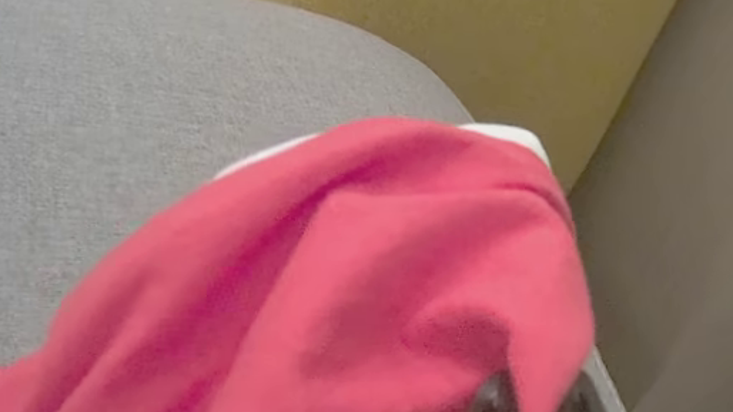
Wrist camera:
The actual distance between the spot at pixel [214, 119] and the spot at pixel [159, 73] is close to 3.3 cm.
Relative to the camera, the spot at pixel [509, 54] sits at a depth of 52.0 cm.
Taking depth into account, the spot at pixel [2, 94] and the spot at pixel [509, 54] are 33.3 cm apart.
